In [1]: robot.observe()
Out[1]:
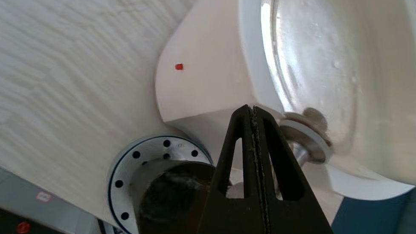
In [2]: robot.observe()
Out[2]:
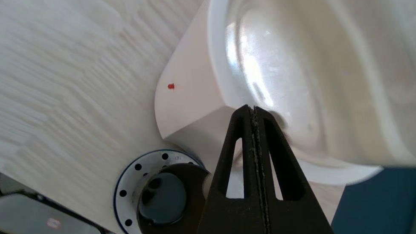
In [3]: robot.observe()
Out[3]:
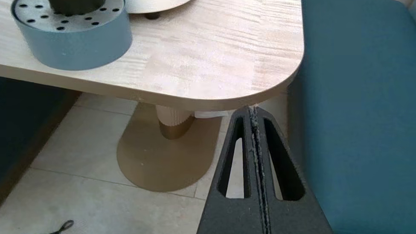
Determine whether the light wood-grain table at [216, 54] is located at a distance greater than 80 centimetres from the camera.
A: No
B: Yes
A
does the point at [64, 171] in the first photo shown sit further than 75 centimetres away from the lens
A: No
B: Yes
A
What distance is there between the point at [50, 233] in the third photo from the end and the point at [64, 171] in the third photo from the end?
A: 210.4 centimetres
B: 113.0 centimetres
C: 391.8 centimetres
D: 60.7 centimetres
D
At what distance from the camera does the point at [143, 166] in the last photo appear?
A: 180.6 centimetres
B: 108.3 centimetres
B
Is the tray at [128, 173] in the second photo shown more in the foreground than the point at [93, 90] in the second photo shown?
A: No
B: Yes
B
